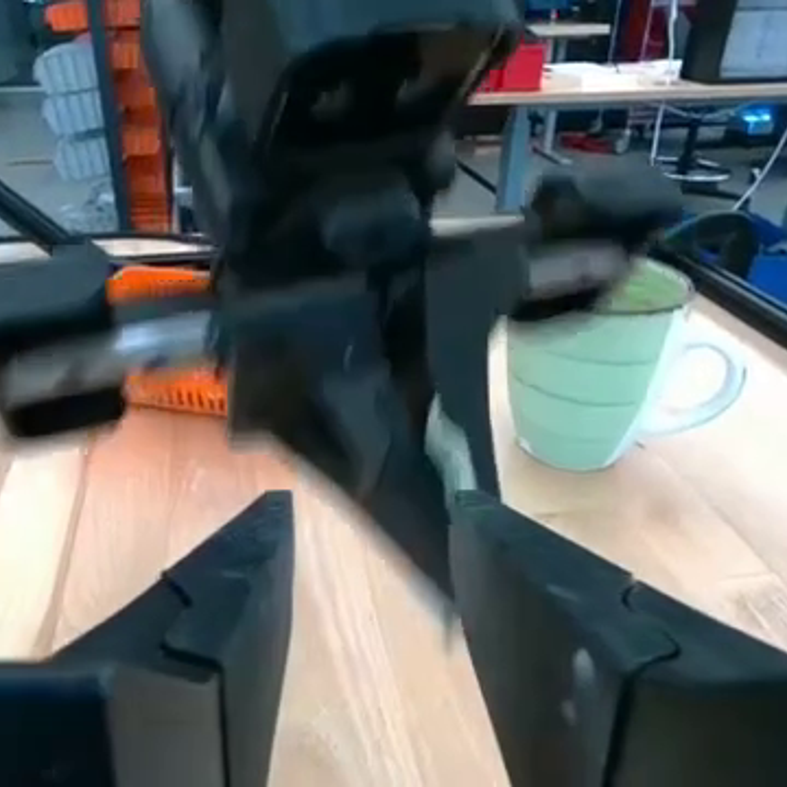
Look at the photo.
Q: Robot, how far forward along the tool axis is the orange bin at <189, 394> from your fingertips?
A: Roughly 313 millimetres
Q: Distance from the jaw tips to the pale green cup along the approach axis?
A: Roughly 235 millimetres
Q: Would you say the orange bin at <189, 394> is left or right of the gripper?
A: Left
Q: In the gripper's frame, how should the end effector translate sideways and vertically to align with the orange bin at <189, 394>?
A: 80 millimetres to the left, then 96 millimetres down
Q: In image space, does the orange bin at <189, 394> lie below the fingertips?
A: No
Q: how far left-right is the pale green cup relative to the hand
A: 130 millimetres to the right
